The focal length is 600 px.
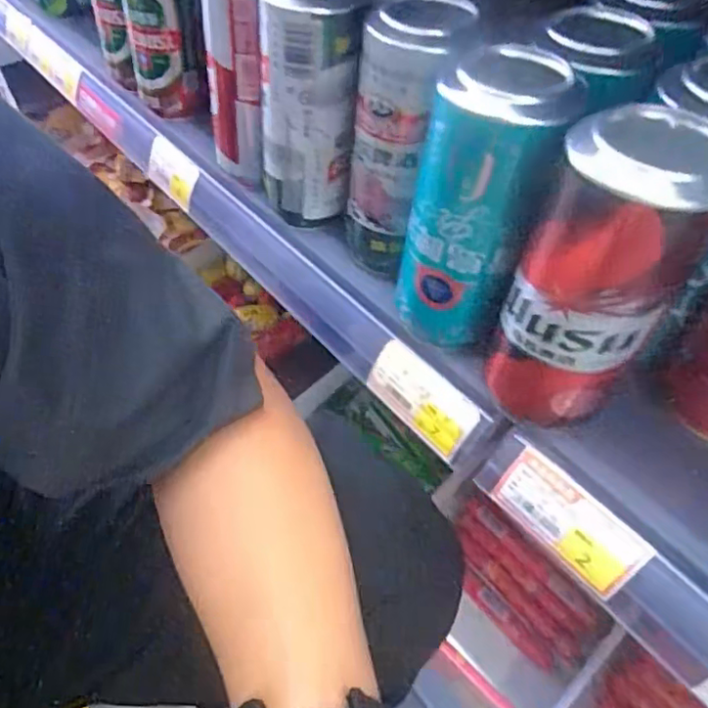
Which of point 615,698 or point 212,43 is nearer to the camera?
point 212,43

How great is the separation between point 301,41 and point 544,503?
28.5cm

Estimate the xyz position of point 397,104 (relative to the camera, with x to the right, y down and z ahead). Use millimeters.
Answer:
(21, -132, 313)

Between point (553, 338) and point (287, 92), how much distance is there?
0.204 metres

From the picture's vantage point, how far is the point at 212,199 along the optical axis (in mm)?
483

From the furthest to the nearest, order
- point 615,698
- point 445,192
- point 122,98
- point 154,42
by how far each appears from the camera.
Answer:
point 615,698, point 122,98, point 154,42, point 445,192

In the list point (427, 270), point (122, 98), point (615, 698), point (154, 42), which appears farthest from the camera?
point (615, 698)

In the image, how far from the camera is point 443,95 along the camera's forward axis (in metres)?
0.268

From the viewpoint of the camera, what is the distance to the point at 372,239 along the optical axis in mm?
391

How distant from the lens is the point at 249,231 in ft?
1.519

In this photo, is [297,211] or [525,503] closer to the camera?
[525,503]

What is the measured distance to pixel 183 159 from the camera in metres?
0.495

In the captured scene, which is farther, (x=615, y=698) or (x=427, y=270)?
(x=615, y=698)

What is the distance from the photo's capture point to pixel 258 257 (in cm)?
46.6

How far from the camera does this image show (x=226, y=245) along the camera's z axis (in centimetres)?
48.2

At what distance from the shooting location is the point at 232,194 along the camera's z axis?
1.527ft

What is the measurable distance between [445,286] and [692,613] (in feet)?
0.622

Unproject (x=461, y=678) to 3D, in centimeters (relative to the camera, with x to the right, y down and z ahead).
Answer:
(9.6, 30.8, 63.5)

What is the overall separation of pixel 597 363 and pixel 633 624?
0.458ft

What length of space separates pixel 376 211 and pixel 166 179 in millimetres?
234

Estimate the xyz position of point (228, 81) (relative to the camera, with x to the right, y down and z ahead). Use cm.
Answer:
(-8.8, -19.1, 39.6)

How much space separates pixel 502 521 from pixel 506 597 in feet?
0.250

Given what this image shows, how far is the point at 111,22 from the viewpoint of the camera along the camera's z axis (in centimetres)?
48.9
